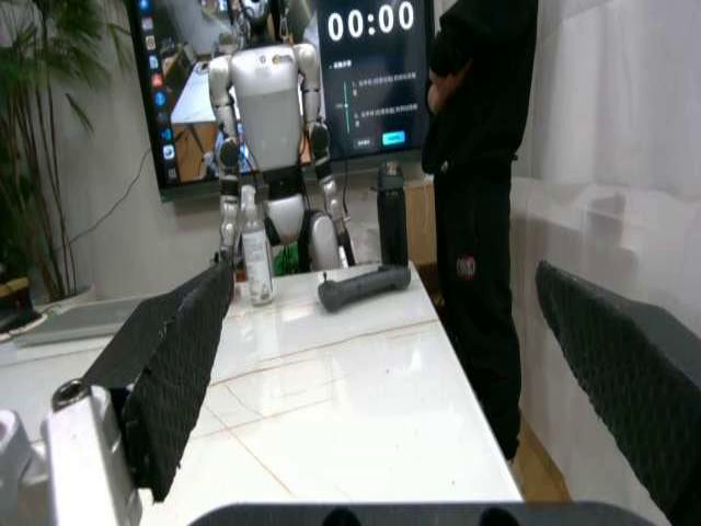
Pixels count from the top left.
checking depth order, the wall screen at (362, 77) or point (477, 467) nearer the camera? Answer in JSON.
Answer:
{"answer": "point (477, 467)"}
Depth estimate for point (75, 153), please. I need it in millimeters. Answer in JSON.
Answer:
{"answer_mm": 2561}
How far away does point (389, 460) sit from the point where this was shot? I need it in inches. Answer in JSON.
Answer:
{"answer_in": 15.5}
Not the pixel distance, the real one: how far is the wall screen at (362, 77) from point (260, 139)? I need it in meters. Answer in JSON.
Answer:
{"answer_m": 1.481}
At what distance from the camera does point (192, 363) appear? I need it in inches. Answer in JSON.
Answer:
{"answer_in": 3.6}
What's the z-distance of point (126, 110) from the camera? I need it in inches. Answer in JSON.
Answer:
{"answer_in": 99.1}
